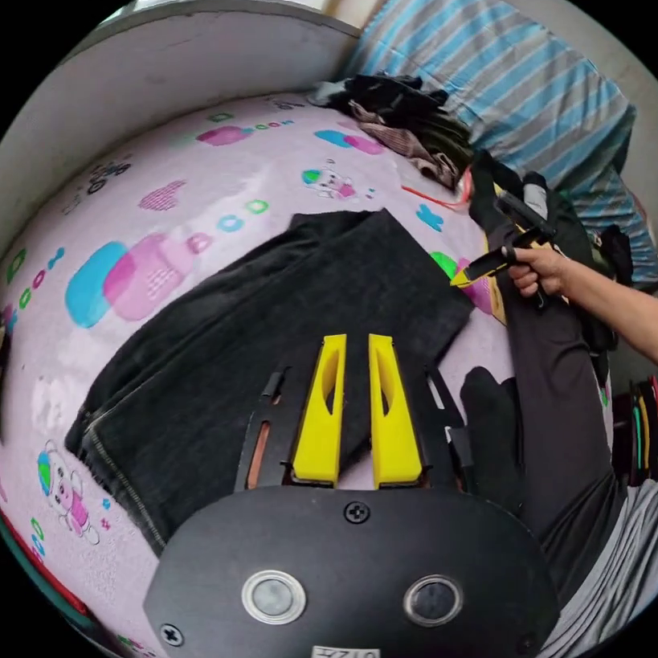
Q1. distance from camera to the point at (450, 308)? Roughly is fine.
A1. Approximately 407mm.

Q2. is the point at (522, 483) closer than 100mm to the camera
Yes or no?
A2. No.

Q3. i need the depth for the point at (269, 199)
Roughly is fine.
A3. Approximately 441mm.

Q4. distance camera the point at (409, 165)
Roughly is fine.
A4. Approximately 698mm.

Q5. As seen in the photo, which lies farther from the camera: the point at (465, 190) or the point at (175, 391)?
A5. The point at (465, 190).

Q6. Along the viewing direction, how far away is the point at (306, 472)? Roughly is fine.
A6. Approximately 61mm.

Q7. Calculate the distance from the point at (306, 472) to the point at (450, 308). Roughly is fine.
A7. Approximately 435mm.

